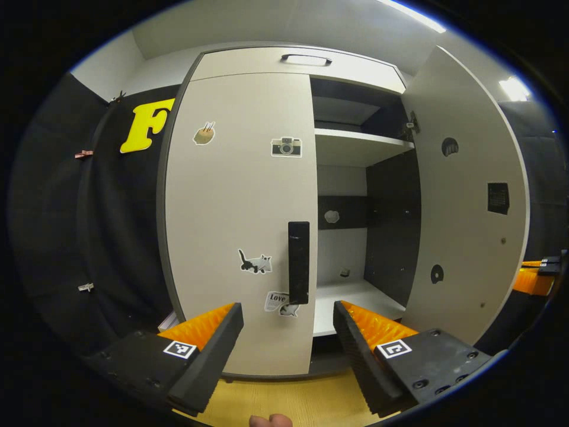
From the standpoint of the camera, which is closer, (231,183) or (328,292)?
(231,183)

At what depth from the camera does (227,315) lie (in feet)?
0.386

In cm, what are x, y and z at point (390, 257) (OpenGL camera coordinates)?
(30.4, -14.2, -46.8)

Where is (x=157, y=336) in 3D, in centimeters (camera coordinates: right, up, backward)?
(-7.3, -7.9, -6.7)

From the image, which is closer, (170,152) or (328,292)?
(170,152)

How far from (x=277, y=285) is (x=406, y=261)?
1.079 feet

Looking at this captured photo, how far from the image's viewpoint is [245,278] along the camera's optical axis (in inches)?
11.51

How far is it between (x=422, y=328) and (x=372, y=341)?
356 millimetres

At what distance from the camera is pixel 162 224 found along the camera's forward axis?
0.901 ft

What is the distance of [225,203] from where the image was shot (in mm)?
287

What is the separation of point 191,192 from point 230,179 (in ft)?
0.233

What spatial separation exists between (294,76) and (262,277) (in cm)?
44.6

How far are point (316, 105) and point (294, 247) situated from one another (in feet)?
1.516

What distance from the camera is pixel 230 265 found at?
0.950ft

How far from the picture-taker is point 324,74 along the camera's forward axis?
11.86 inches

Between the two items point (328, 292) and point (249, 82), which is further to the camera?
point (328, 292)

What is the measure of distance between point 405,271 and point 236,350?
0.449 meters

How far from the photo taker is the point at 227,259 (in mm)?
289

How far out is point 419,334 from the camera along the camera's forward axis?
6.2 centimetres

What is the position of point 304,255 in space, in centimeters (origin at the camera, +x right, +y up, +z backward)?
(2.8, -6.8, -26.2)

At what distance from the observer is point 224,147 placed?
0.937ft
